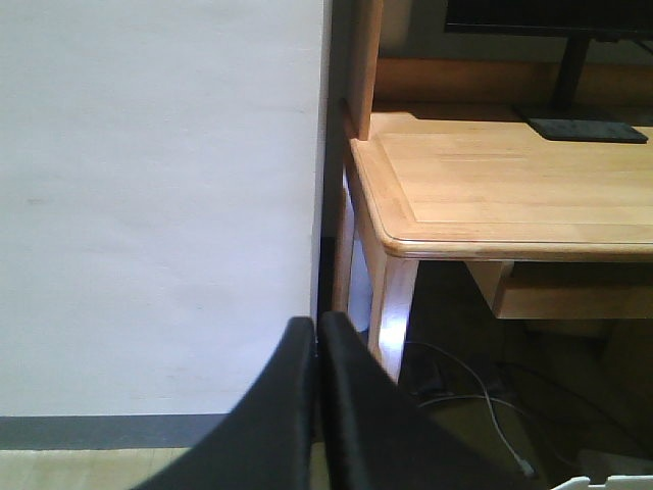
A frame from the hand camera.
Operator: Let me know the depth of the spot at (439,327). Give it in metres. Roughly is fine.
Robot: 1.52 metres
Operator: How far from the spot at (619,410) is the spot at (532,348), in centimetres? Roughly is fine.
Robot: 26 centimetres
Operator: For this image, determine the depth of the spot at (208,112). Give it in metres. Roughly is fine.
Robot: 0.75 metres
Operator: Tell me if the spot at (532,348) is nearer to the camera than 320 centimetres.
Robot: yes
